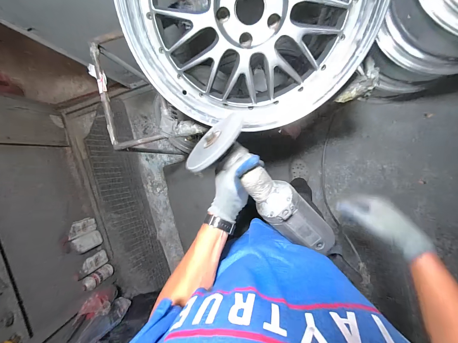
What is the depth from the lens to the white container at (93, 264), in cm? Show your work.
Edge pixels: (79, 272), (107, 255)
Physical size across the view ≈ 20.9 cm
Apparent size = √((107 − 79)² + (272 − 255)²) = 33 px
Focal length ≈ 220 px
Distance = focal length × physical size ÷ apparent size = 220 × 20.9 ÷ 33 = 139.3 cm
